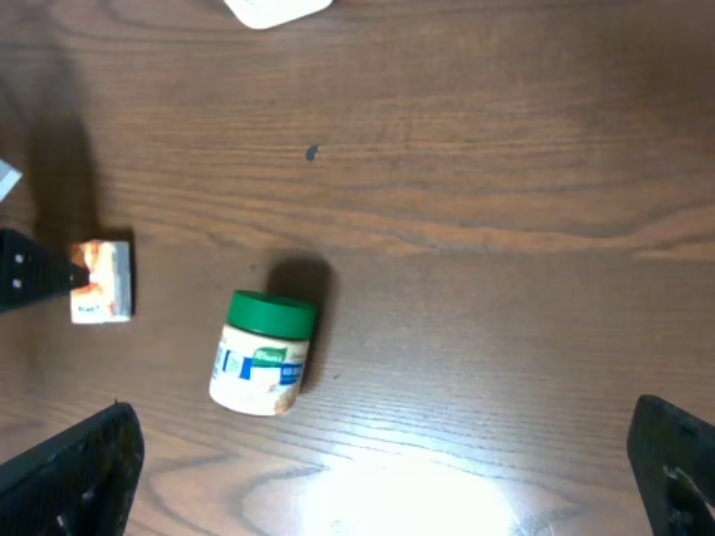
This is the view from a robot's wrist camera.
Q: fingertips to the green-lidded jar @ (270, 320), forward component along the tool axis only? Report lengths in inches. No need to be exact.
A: 9 inches.
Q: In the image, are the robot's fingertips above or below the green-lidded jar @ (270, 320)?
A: Below.
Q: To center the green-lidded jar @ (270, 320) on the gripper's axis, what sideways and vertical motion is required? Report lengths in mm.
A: 78 millimetres left, 110 millimetres down.
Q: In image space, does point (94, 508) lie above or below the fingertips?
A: Below.
